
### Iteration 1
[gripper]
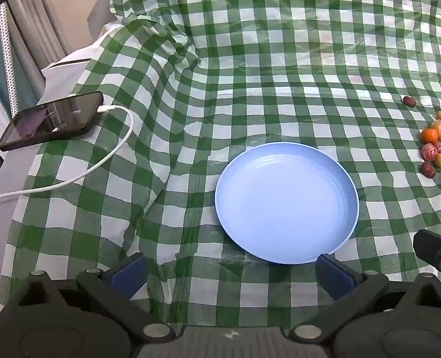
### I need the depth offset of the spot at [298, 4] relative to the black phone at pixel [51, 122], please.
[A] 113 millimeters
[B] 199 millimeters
[B]

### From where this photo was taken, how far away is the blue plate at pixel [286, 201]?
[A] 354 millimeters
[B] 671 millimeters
[A]

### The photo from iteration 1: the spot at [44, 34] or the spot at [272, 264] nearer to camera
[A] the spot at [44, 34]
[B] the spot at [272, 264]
[B]

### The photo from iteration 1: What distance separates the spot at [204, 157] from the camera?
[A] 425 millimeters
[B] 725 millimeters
[A]


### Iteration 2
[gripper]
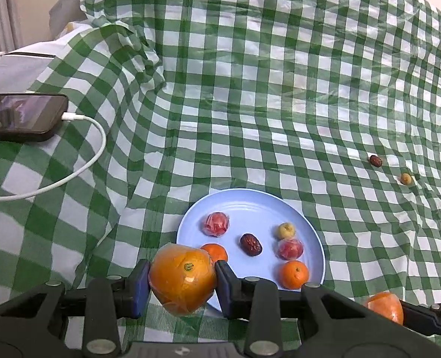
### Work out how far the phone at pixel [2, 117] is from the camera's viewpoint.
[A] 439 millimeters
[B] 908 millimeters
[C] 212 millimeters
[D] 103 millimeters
[C]

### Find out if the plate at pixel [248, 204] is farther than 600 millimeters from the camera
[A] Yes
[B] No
[B]

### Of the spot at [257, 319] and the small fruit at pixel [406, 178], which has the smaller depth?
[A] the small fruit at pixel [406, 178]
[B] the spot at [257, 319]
[B]


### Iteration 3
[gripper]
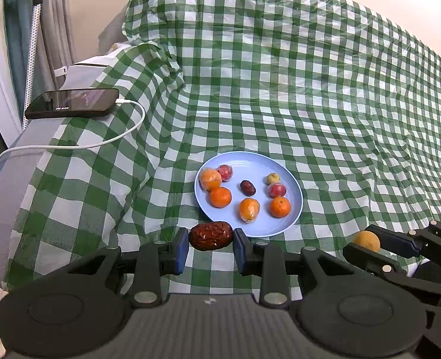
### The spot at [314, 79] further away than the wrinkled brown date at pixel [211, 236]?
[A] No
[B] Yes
[B]

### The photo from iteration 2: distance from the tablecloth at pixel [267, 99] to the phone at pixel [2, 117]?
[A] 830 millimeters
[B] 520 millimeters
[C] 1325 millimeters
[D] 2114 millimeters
[B]


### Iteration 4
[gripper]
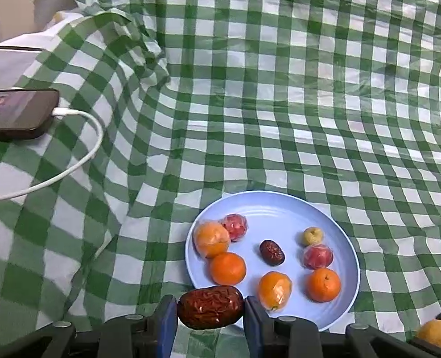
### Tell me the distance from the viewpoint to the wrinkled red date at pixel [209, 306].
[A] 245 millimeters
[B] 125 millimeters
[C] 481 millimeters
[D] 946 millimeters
[B]

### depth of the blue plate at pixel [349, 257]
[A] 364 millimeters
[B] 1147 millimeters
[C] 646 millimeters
[A]

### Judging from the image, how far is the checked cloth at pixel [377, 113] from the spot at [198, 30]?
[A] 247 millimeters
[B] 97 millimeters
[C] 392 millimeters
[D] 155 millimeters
[C]

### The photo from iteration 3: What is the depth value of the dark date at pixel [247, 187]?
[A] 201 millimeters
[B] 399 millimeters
[B]

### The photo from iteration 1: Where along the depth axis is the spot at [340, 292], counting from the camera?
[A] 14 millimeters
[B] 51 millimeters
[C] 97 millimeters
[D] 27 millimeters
[C]

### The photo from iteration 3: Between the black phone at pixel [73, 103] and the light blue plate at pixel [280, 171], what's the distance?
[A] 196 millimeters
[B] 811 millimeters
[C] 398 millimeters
[C]

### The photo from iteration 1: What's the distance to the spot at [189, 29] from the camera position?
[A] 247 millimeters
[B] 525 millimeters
[B]

